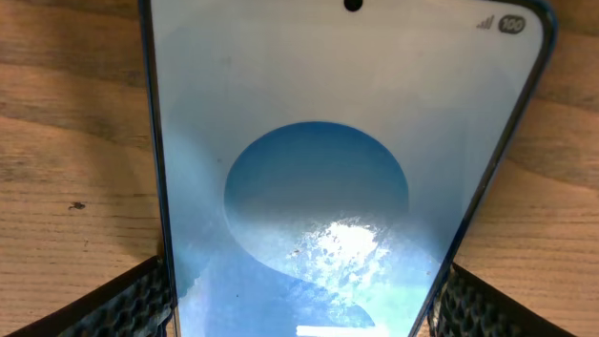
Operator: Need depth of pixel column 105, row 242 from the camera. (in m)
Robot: The camera is 0.092 m from pixel column 105, row 242.
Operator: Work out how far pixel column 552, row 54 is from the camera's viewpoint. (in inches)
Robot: That's 2.5 in.
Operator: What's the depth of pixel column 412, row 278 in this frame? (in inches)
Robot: 3.4 in or so.
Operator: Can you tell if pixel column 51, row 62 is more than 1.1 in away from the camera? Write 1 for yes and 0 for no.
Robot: 1
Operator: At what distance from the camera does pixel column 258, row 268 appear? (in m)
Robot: 0.084 m from the camera.
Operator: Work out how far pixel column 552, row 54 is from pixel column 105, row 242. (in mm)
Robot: Estimated: 124 mm.
